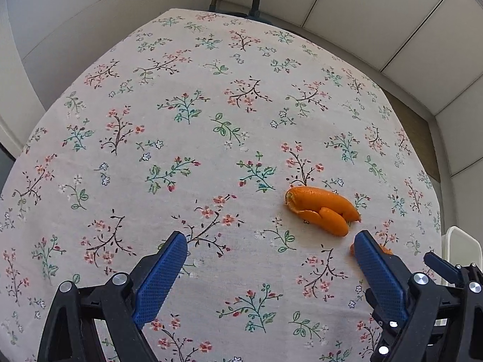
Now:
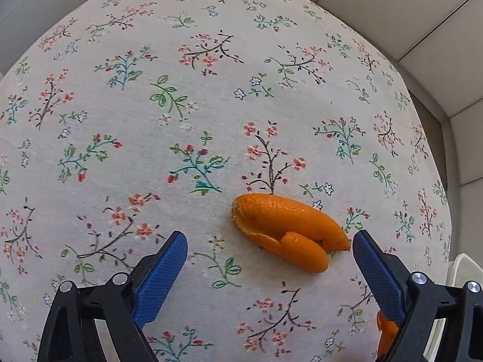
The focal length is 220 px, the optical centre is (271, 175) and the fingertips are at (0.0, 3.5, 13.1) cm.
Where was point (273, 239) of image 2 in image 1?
[315, 212]
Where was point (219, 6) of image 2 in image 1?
[242, 53]
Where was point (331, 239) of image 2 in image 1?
[348, 213]
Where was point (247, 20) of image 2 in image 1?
[266, 65]
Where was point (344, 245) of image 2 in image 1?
[356, 217]
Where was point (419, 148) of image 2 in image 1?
[402, 147]
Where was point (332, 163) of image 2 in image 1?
[340, 165]
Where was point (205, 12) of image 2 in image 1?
[234, 60]
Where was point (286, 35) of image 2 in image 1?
[295, 75]
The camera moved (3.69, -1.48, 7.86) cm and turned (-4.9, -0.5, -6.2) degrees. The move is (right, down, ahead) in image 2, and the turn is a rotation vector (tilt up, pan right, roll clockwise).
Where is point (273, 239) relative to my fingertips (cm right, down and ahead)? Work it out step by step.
Match in image 1: (315, 212)
Lens distortion: small
With the camera's turn undone = (315, 212) rotated by (4.9, 0.5, 6.2) degrees = (313, 198)
Shift in y = 198 - 239 = -41 px
Pixels from centre = 198 - 175 = 23 px
Depth = (focal length * move down - pixels from centre * move ahead) / shift = (220 * (-1.48) - 23 * 7.86) / (-41) = (-325.6 - 180.78) / (-41) = -506.38 / (-41) = 12.4 cm
Right of the camera = (x - centre x) * depth / focal length = (273 - 271) * 12.4 / 220 = 0.1 cm
Down from the camera = (y - centre y) * depth / focal length = (239 - 175) * 12.4 / 220 = 3.6 cm
Offset = (right, down, depth) - fingertips = (0.1, 3.6, 12.4) - (0.0, 3.5, 13.1) = (0.1, 0.1, -0.7) cm
Would closing now pinch that exact spot? yes
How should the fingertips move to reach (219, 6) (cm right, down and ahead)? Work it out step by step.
Match in image 1: (242, 53)
Lens distortion: too large to triangulate
Depth ~ 18.0 cm
Right of the camera ~ -5.6 cm
Down from the camera ~ -18.2 cm
Offset = (right, down, depth) - fingertips = (-5.6, -18.2, 18.0) - (0.0, 3.5, 13.1) = (-5.6, -21.7, 4.9) cm
Would closing now pinch that exact spot? no
